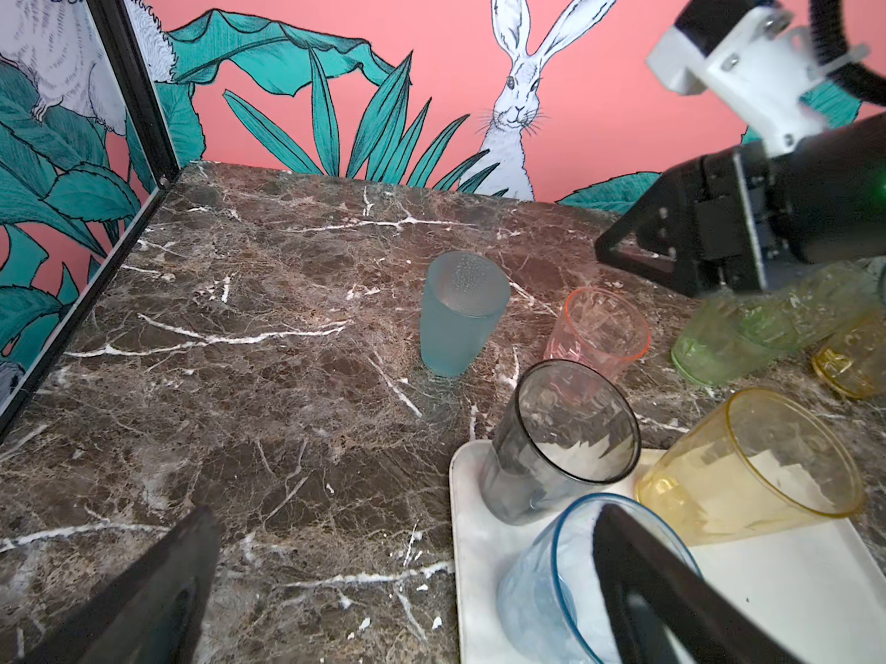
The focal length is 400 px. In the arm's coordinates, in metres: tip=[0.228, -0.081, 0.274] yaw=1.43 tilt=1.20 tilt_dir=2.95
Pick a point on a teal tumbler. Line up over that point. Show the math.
Teal tumbler: pixel (466, 296)
Going straight down, the gripper lands at: (349, 633)
Offset right in the image ≈ 0.083 m
Offset up in the image ≈ 0.218 m
Image right, in the arm's axes = (cos(yaw), sin(yaw)) = (cos(1.43), sin(1.43)) = (0.140, 0.990)
Image up, in the arm's axes = (-sin(yaw), cos(yaw)) = (-0.990, 0.140)
Move = offset right × image right + offset up × image up = 0.083 × (0.140, 0.990) + 0.218 × (-0.990, 0.140) = (-0.204, 0.113) m
Goal = tip + move = (0.228, -0.081) + (-0.204, 0.113) = (0.024, 0.032) m
Distance to move = √((-0.204)² + 0.113²) = 0.233 m
Lined up before the move (within 0.02 m)? 0.233 ≥ 0.02, so no
